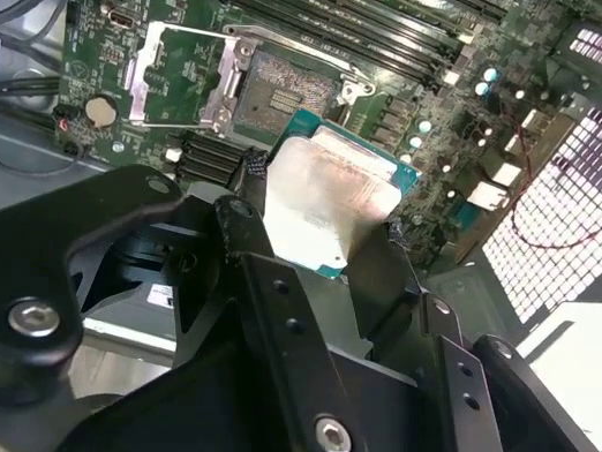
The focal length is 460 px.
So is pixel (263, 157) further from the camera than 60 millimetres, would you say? yes
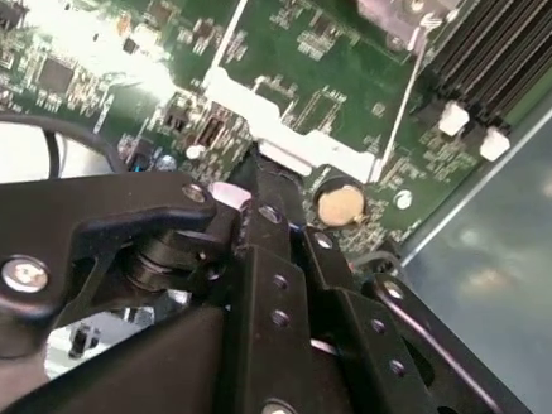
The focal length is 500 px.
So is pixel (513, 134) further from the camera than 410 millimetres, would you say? no
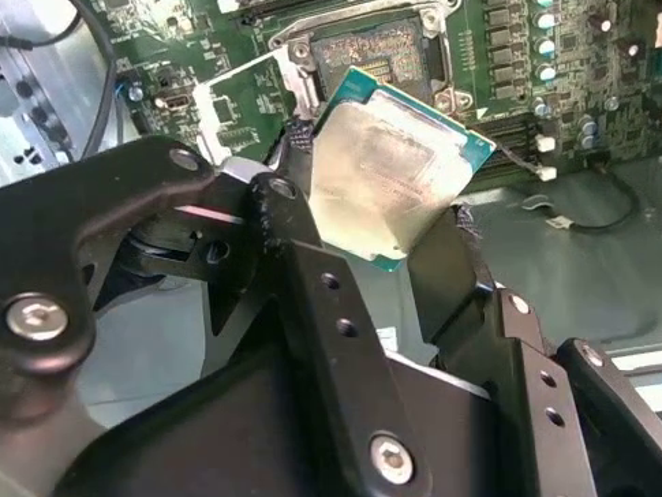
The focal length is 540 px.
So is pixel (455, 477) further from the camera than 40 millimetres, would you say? yes
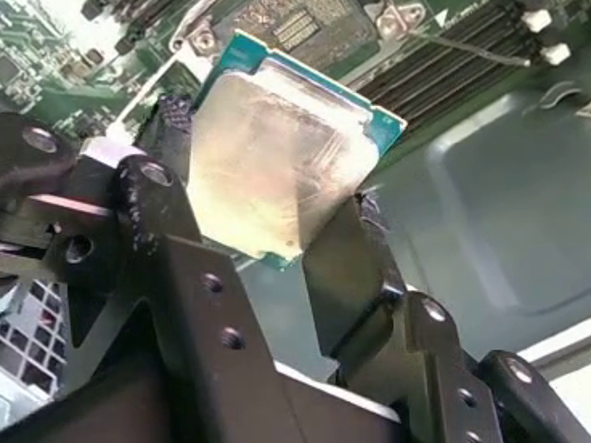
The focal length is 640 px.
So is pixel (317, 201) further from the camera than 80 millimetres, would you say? yes
